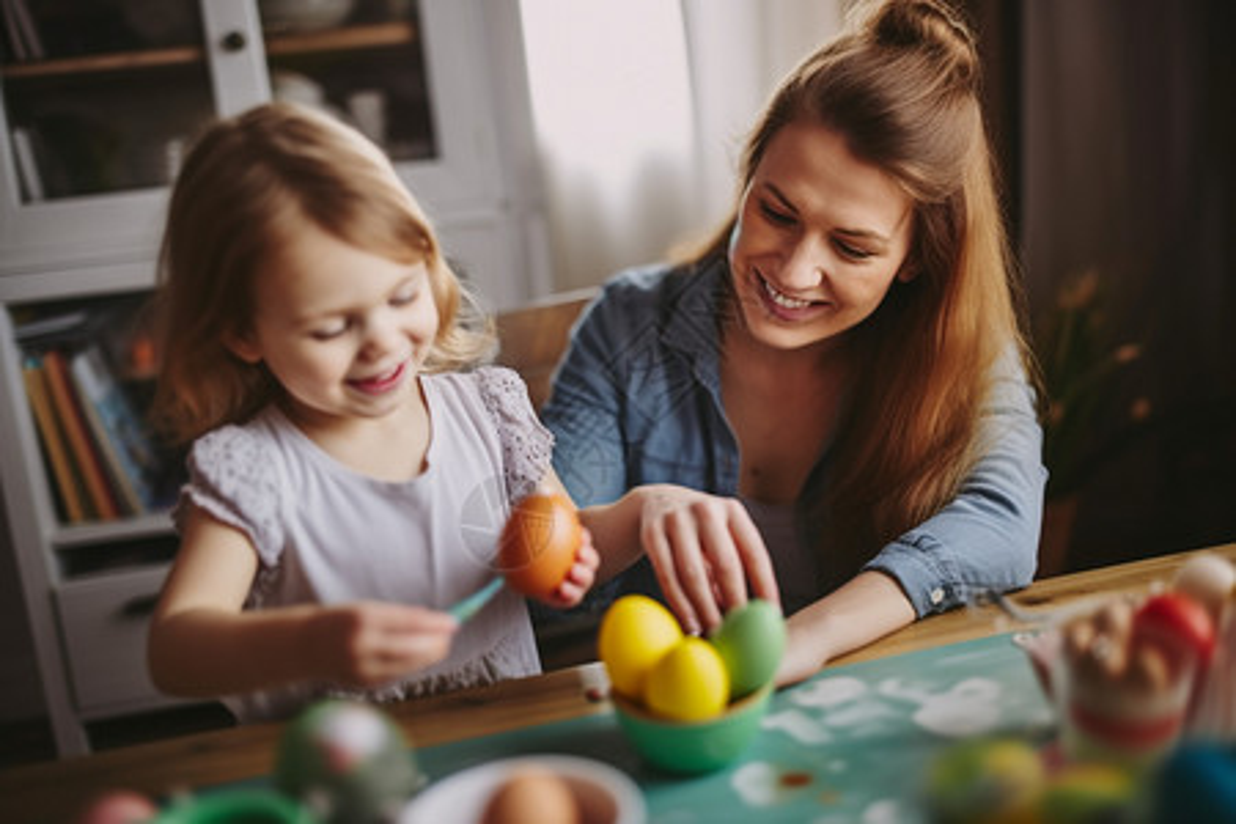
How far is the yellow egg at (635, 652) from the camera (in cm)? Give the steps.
Edge pixels: (668, 610), (611, 688)
Physical size ≈ 6.9 cm
Size in pixels = √((668 - 611)² + (688 - 610)²) = 97 px
Focal length ≈ 1030 px
Depth = focal length · physical size / size in pixels = 1030 · 6.9 / 97 = 73.3 cm
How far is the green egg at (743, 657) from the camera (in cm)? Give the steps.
Edge pixels: (739, 607), (766, 686)
Physical size ≈ 5.9 cm
Size in pixels = √((766 - 739)² + (686 - 607)²) = 83 px
Depth = focal length · physical size / size in pixels = 1030 · 5.9 / 83 = 73.2 cm
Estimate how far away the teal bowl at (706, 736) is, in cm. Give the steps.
Edge pixels: (611, 700), (772, 694)
Physical size ≈ 11.0 cm
Size in pixels = √((772 - 611)² + (700 - 694)²) = 161 px
Depth = focal length · physical size / size in pixels = 1030 · 11.0 / 161 = 70.4 cm
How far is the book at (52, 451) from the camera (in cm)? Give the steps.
Edge pixels: (26, 358), (81, 523)
Physical size ≈ 37.0 cm
Size in pixels = √((81 - 26)² + (523 - 358)²) = 174 px
Depth = focal length · physical size / size in pixels = 1030 · 37.0 / 174 = 219.0 cm
